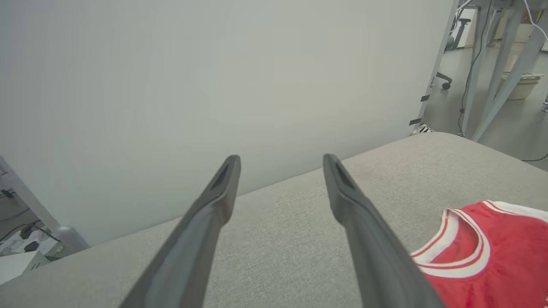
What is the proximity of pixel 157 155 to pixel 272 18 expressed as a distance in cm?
41.6

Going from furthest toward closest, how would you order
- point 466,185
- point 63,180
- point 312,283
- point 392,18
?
point 392,18 > point 63,180 > point 466,185 > point 312,283

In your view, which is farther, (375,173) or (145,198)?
(145,198)

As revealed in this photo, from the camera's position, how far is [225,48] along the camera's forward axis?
1.455ft

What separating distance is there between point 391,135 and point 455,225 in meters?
0.522

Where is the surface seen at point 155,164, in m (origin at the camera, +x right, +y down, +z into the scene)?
(-0.297, 0.043, 0.512)

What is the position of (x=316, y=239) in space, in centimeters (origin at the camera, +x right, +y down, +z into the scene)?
(6.1, 13.7, 30.6)

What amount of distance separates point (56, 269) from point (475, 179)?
0.759 meters

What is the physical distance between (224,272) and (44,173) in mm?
483

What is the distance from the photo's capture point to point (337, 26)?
1.661 ft

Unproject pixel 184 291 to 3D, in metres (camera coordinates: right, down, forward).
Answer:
(-0.023, 0.038, 0.052)

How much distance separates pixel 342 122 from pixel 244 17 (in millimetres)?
411

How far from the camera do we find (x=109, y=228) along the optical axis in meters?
0.553

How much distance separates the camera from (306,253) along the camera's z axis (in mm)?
289

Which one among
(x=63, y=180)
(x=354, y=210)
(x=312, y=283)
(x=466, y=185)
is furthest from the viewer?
(x=63, y=180)

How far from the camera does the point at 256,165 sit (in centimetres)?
62.4

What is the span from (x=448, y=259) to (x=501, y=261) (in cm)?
6.0

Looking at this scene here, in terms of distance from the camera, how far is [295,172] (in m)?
0.690

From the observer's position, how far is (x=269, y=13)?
17.37 inches

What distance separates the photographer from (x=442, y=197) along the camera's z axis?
36.9cm

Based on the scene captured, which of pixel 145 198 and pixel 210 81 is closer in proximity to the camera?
pixel 210 81

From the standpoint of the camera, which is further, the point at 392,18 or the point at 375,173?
the point at 392,18

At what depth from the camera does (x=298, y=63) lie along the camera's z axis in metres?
0.518
